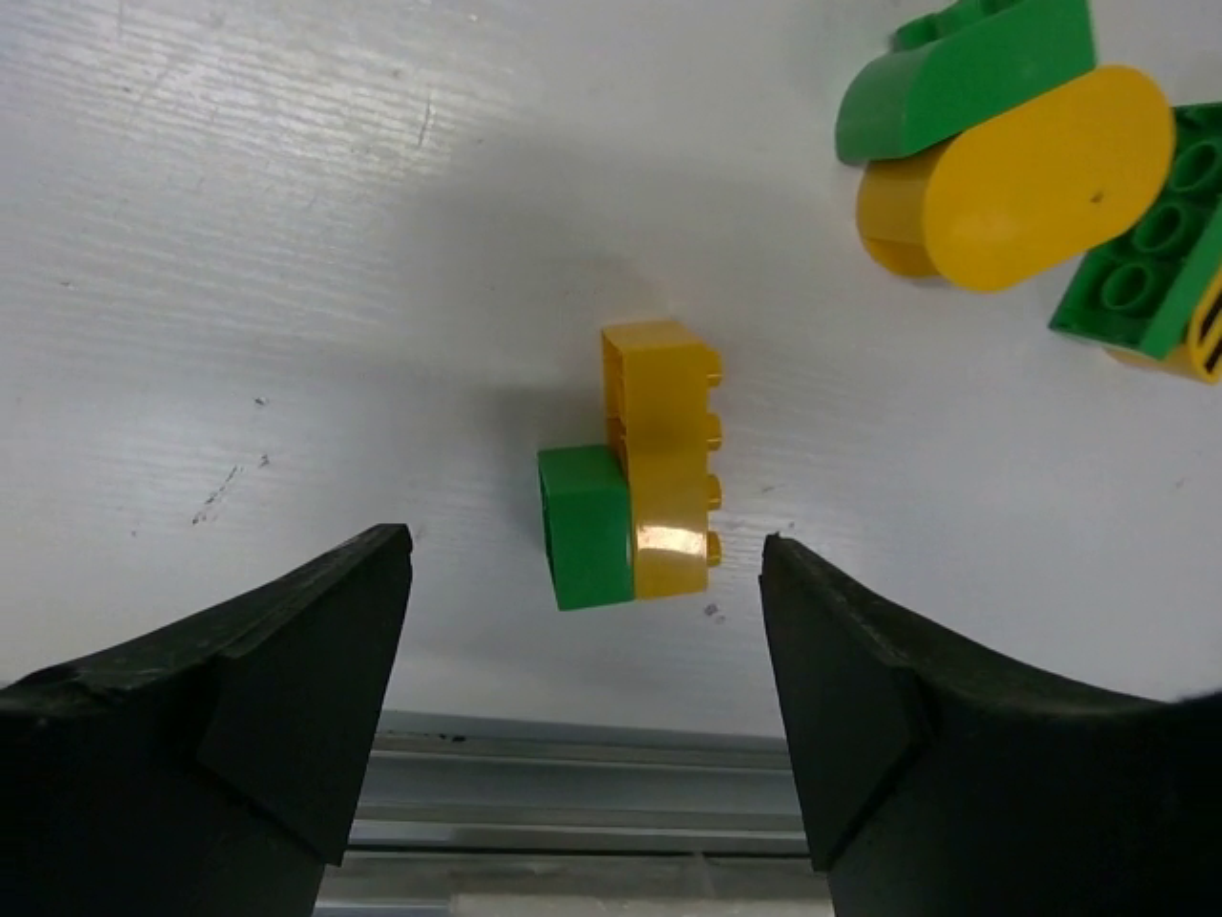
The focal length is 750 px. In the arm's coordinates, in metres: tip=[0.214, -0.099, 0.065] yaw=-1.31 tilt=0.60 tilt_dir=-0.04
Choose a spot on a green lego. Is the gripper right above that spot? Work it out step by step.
Green lego: at (587, 514)
Where the gripper would land: (562, 501)
Error right in the image ~ 0.006 m
Error up in the image ~ -0.004 m
Image right, in the arm's axes = (cos(yaw), sin(yaw)) = (cos(-1.31), sin(-1.31)) = (0.258, -0.966)
Image up, in the arm's axes = (-sin(yaw), cos(yaw)) = (0.966, 0.258)
Move = error right * image right + error up * image up = 0.006 * (0.258, -0.966) + (-0.004) * (0.966, 0.258) = (-0.002, -0.007) m
Goal = tip + move = (0.214, -0.099) + (-0.002, -0.007) = (0.212, -0.106) m
Length of the move = sqrt((-0.002)**2 + (-0.007)**2) = 0.007 m
Lined up (within 0.02 m)? 0.007 < 0.02, so yes
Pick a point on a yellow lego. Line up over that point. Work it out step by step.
Yellow lego: at (659, 371)
Where the gripper would land: (562, 501)
Error right in the image ~ 0.023 m
Error up in the image ~ 0.030 m
Image right, in the arm's axes = (cos(yaw), sin(yaw)) = (cos(-1.31), sin(-1.31)) = (0.258, -0.966)
Image up, in the arm's axes = (-sin(yaw), cos(yaw)) = (0.966, 0.258)
Move = error right * image right + error up * image up = 0.023 * (0.258, -0.966) + 0.030 * (0.966, 0.258) = (0.035, -0.014) m
Goal = tip + move = (0.214, -0.099) + (0.035, -0.014) = (0.249, -0.113) m
Length of the move = sqrt(0.035**2 + (-0.014)**2) = 0.038 m
Lined up to begin with (within 0.02 m)? 0.038 >= 0.02, so no
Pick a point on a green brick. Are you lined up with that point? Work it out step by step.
Green brick: at (1135, 291)
Where the gripper would land: (562, 501)
Error right in the image ~ 0.156 m
Error up in the image ~ 0.046 m
Image right, in the arm's axes = (cos(yaw), sin(yaw)) = (cos(-1.31), sin(-1.31)) = (0.258, -0.966)
Image up, in the arm's axes = (-sin(yaw), cos(yaw)) = (0.966, 0.258)
Move = error right * image right + error up * image up = 0.156 * (0.258, -0.966) + 0.046 * (0.966, 0.258) = (0.085, -0.139) m
Goal = tip + move = (0.214, -0.099) + (0.085, -0.139) = (0.299, -0.238) m
Length of the move = sqrt(0.085**2 + (-0.139)**2) = 0.163 m
Lined up (within 0.02 m)? 0.163 >= 0.02, so no
